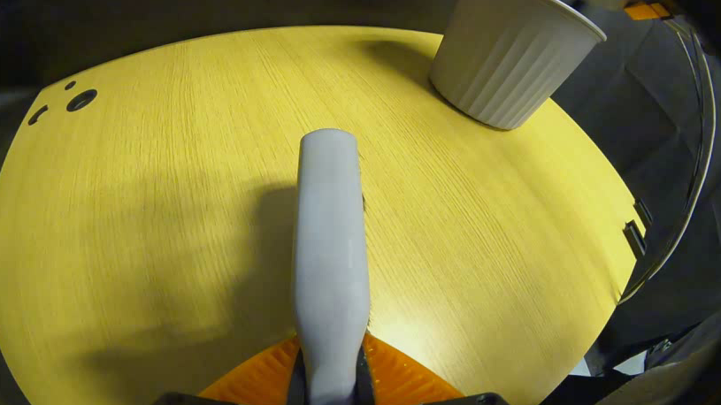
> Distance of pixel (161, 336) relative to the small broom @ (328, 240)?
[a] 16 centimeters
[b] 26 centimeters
a
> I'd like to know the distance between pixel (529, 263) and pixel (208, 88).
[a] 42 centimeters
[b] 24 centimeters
a
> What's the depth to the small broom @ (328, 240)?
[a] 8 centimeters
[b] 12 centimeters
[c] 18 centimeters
b
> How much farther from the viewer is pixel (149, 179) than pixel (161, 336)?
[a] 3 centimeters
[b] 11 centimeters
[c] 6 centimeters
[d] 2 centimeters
c
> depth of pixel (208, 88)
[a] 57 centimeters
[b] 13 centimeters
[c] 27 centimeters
c
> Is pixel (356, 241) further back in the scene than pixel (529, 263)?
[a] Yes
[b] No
b
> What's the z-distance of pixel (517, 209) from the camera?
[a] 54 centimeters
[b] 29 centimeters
b
